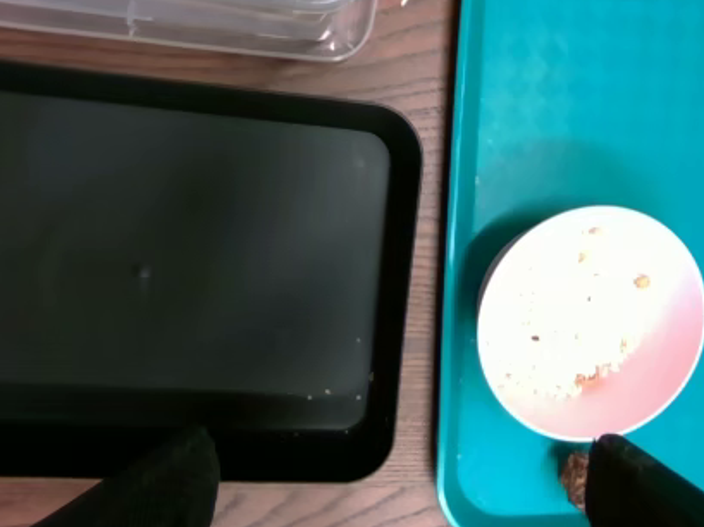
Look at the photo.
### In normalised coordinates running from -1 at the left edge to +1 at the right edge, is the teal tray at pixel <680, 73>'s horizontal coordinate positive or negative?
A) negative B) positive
B

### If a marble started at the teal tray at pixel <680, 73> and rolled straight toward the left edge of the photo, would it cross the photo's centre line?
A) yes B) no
A

